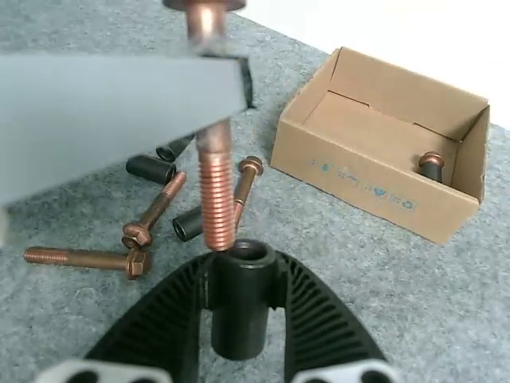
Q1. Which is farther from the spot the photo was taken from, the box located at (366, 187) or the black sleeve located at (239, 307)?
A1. The box sits farther back.

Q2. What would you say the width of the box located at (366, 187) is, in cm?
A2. Close to 15.9 cm.

